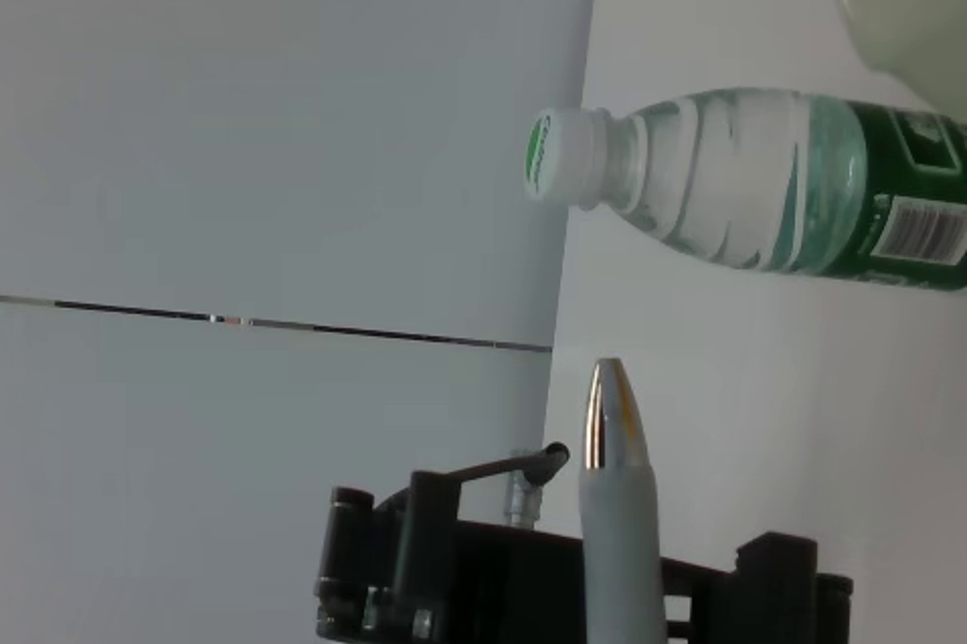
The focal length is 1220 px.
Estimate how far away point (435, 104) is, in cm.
85.6
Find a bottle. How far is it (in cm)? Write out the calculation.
Location: (749, 179)
Endpoints: (741, 268), (759, 89)
Size in pixels = √((759 − 741)² + (268 − 89)²) = 180 px
Real size ≈ 5.8 cm
Depth = focal length × real size / size in pixels = 1220 × 5.8 / 180 = 39.3 cm
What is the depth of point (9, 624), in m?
0.847
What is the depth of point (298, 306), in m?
0.859
